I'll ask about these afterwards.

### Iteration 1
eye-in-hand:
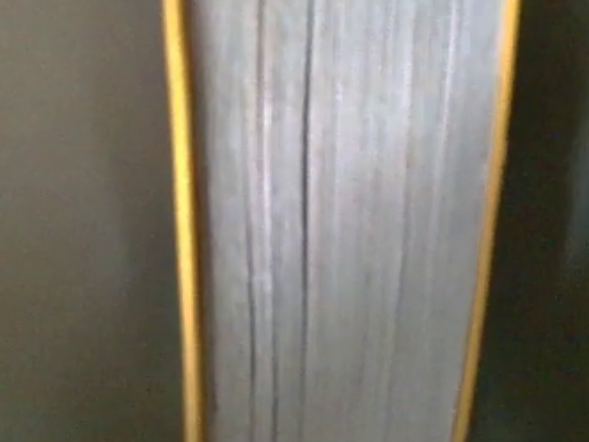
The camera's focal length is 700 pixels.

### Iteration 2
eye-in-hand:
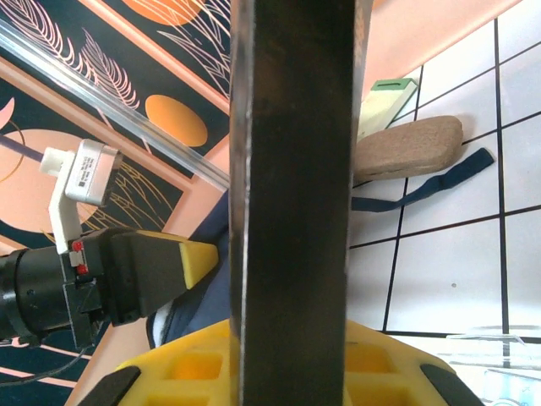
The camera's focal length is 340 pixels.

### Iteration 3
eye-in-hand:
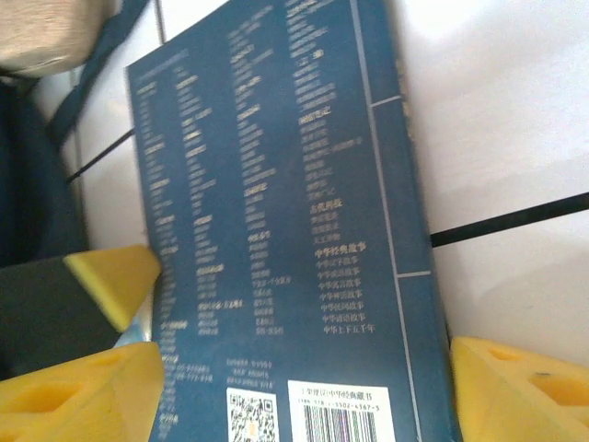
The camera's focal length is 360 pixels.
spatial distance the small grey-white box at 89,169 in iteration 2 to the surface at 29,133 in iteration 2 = 27.7 inches
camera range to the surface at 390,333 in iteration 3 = 3.9 inches
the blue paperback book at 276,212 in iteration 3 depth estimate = 4.9 inches
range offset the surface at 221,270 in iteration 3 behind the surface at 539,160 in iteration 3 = 1.8 inches
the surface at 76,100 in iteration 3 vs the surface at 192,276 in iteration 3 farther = the surface at 76,100 in iteration 3
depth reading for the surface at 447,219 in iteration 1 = 1.8 inches
